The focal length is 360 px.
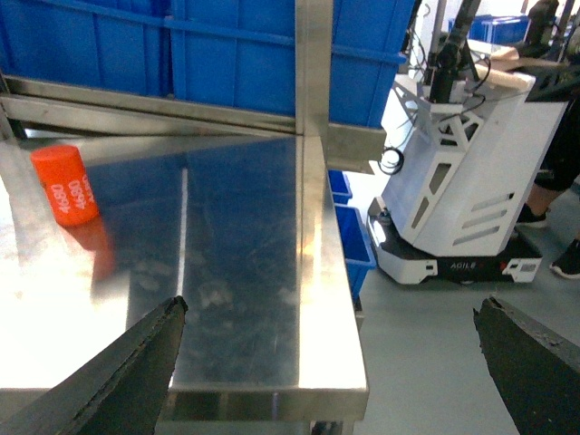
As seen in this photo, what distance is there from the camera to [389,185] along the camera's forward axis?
1.734 meters

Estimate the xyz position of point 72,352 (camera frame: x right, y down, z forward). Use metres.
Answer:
(-0.167, 0.095, 0.270)

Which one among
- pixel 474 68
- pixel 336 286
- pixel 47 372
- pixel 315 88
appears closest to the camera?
pixel 47 372

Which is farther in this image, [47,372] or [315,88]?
[315,88]

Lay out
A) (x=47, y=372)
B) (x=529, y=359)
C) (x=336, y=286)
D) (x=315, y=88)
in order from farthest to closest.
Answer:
(x=315, y=88)
(x=336, y=286)
(x=47, y=372)
(x=529, y=359)

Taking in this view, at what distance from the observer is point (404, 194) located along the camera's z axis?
155.9 centimetres

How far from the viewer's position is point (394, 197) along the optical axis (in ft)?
5.430

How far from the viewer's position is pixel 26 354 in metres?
0.268

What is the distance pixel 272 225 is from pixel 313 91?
35.8 cm

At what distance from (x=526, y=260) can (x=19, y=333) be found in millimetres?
1655

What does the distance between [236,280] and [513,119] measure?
1.245m

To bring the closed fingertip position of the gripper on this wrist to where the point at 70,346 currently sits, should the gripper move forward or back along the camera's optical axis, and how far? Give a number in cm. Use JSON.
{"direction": "forward", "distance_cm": 17.3}

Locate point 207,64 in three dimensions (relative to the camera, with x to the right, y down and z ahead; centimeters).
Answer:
(-17.9, -32.8, 73.6)

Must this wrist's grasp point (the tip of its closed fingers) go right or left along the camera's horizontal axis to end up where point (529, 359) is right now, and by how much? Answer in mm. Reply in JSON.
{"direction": "right", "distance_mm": 42}

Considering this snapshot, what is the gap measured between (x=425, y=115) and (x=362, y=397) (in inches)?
51.70

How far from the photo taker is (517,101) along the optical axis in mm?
1198

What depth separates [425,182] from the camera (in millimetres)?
1410

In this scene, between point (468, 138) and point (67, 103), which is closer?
point (67, 103)

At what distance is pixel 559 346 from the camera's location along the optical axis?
76mm

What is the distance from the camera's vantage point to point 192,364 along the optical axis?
0.260 m

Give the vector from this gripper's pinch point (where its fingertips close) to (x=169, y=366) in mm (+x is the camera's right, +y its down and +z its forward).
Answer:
(-41, 13, -9)

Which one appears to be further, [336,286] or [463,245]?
[463,245]

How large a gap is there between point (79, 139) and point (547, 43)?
1900 millimetres

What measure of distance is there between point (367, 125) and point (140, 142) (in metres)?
0.468

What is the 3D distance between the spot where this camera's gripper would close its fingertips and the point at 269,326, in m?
0.202

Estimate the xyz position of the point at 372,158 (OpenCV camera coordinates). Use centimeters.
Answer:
(16.7, -15.0, 80.2)

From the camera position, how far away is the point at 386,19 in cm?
69.1
